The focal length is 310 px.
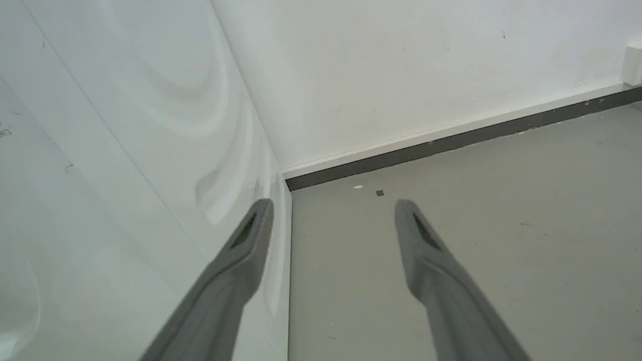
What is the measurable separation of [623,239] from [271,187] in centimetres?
64.1

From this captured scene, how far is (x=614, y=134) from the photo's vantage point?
2.214ft

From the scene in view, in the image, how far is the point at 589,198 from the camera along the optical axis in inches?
22.19

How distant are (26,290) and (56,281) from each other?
0.243ft

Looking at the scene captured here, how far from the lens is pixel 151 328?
11.52 inches

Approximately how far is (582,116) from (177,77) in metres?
0.928

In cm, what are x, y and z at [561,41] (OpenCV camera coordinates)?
(54.2, -31.4, 66.7)

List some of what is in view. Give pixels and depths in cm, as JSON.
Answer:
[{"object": "dark skirting", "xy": [490, 129], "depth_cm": 76.5}]

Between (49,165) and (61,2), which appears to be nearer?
(49,165)

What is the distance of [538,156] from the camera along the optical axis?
69.0 centimetres

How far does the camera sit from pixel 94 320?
11.01 inches

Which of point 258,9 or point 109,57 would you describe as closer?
point 109,57

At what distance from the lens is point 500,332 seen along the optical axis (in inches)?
2.48

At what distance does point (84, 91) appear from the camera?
0.216 meters

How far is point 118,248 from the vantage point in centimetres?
22.8

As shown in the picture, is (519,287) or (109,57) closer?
(109,57)

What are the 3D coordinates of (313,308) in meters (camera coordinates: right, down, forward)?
(-0.014, 0.232, 0.543)

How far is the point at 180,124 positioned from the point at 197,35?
19.6 cm
